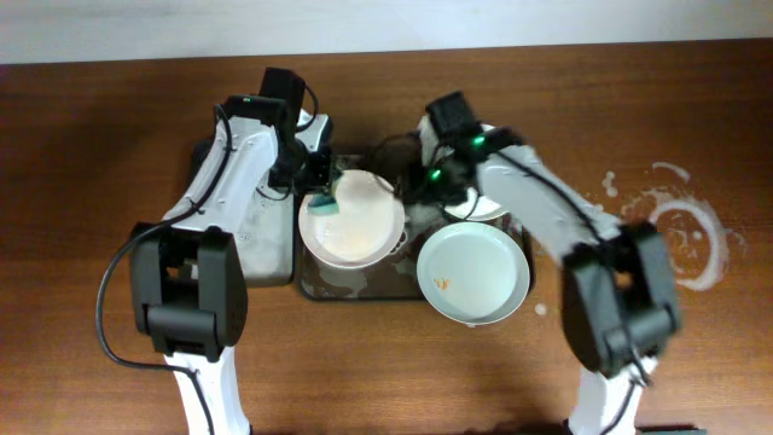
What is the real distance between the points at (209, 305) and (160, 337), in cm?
7.0
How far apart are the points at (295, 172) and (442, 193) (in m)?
0.21
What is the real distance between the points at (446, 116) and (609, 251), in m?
0.29
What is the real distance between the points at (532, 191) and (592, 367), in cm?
18.3
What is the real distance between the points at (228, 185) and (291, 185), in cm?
26.2
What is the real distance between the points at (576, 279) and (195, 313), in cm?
35.3
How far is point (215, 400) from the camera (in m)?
0.60
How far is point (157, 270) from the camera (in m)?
0.51
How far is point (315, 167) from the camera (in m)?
0.82
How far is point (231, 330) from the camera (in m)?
0.54
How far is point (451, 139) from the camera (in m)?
0.71
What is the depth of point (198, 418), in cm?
61.6
